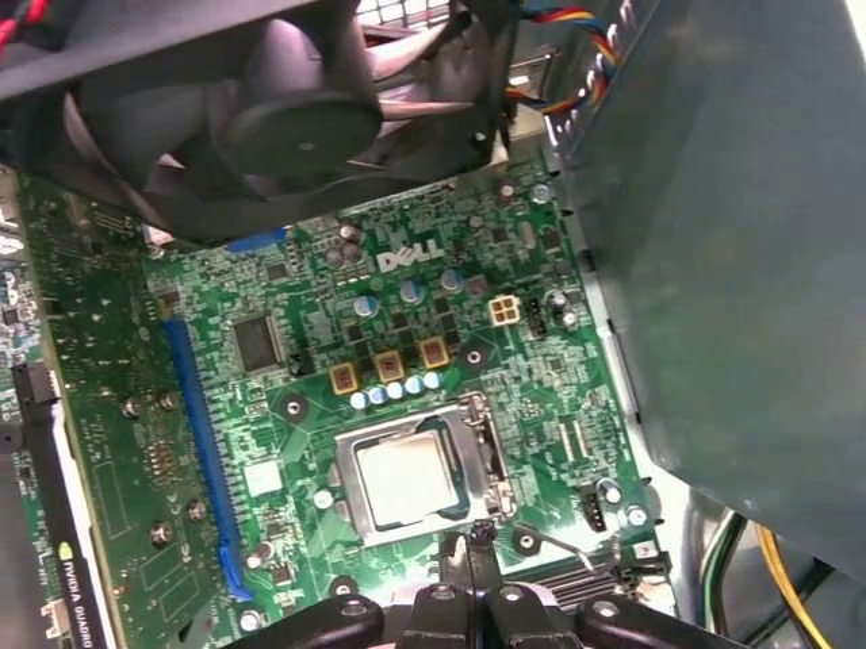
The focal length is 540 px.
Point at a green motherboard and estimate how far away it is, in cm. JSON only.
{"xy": [322, 392], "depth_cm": 21.6}
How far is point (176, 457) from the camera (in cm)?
18.9
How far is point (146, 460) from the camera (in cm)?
17.1
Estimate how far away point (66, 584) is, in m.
0.145
